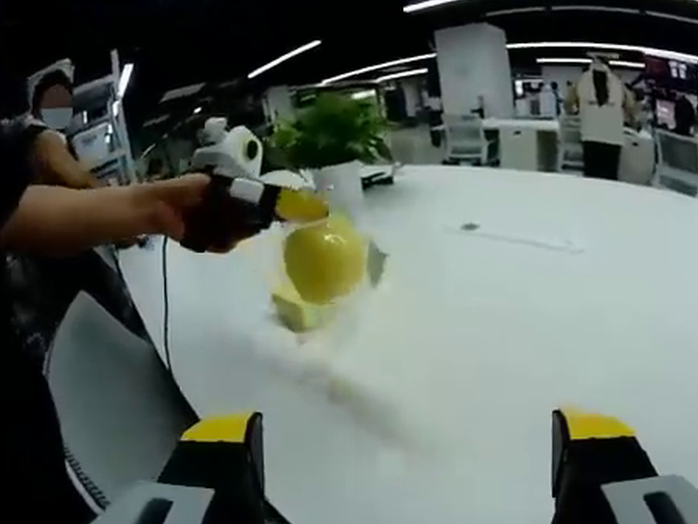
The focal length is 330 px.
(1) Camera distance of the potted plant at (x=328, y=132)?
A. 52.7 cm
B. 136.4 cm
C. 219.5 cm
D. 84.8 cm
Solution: D.
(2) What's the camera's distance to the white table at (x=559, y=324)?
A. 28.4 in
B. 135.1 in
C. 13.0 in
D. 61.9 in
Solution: C.
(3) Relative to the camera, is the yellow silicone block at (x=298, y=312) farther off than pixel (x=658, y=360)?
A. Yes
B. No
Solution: A.
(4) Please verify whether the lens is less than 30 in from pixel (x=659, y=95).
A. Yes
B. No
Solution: B.
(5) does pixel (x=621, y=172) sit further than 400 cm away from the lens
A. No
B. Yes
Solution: A.
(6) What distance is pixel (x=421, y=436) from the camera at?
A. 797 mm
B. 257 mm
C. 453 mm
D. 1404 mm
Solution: B.
